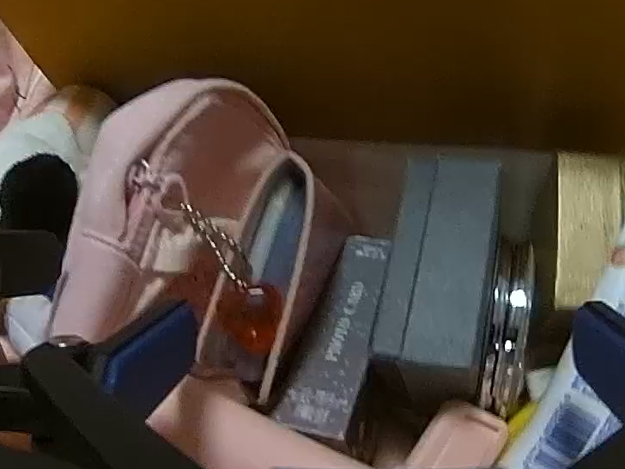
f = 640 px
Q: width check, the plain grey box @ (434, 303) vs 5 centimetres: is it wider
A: no
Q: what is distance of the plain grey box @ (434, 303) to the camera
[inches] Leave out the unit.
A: 7.3
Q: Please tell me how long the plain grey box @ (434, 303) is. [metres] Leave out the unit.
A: 0.082
